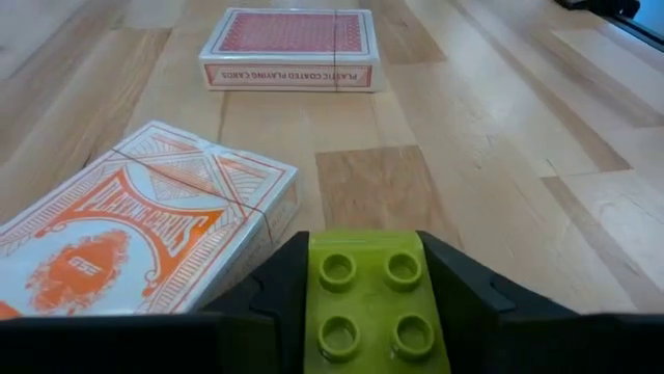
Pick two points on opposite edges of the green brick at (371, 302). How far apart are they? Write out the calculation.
Physical size ~ 3.1 cm
Edge pixels: (307, 302), (434, 302)
Size in the image = 434 - 307 = 127 px
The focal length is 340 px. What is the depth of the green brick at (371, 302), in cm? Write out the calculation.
Depth = focal length * physical size / size in the image = 340 * 3.1 / 127 = 8.3 cm
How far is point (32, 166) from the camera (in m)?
0.14
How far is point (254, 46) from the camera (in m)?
0.18
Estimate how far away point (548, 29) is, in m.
0.24
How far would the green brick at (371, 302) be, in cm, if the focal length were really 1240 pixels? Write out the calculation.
Depth = focal length * physical size / size in the image = 1240 * 3.1 / 127 = 30.3 cm
